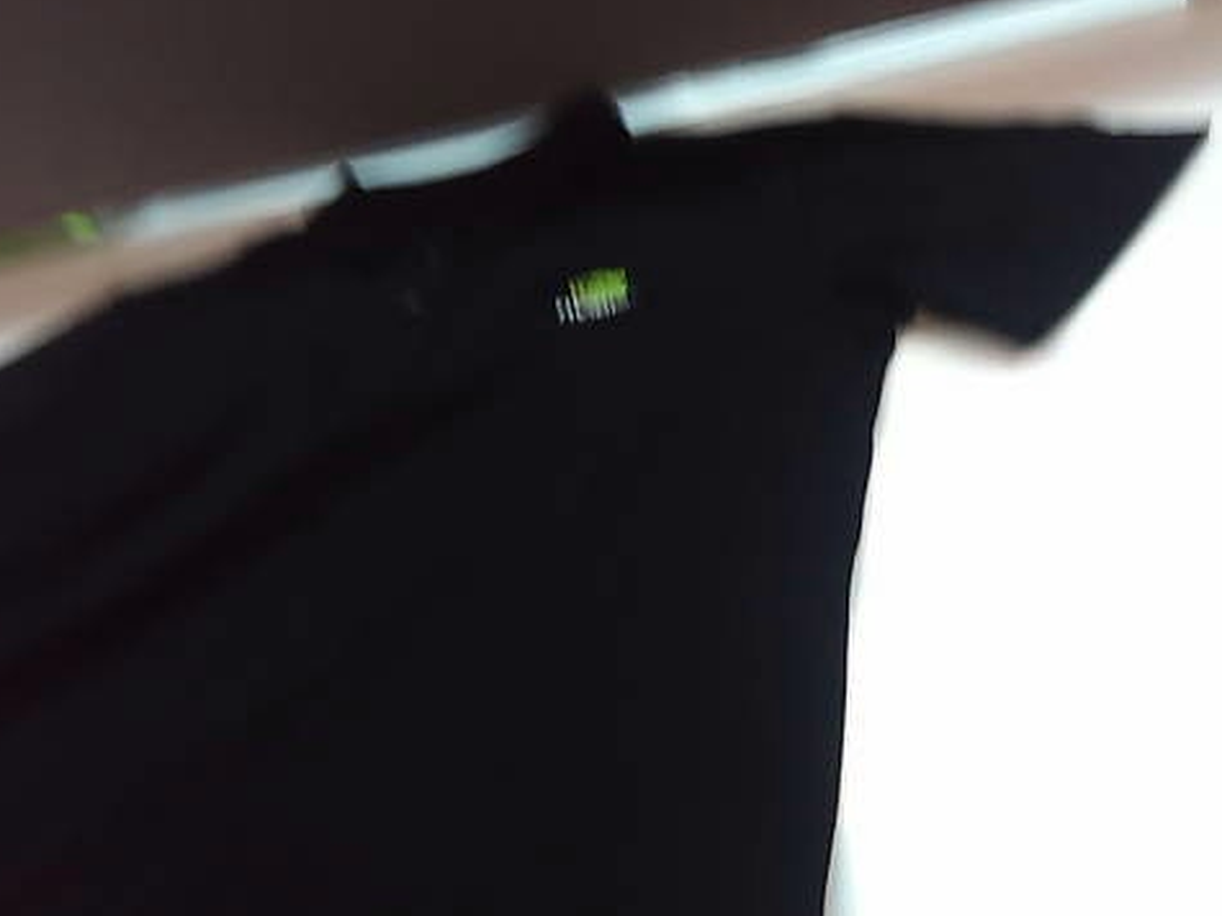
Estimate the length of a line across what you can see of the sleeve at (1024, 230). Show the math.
Actual size ≈ 14.1 cm
Edge pixels: (824, 226), (1132, 233)
Size in pixels = √((1132 − 824)² + (233 − 226)²) = 308 px
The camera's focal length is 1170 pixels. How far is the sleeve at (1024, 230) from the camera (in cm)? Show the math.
Distance = focal length × actual size / size in pixels = 1170 × 14.1 / 308 = 53.6 cm
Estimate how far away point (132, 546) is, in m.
0.48
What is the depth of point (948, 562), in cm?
37.7
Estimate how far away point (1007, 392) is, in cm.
43.2
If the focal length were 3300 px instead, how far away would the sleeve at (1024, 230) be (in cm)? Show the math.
Distance = focal length × actual size / size in pixels = 3300 × 14.1 / 308 = 151.1 cm
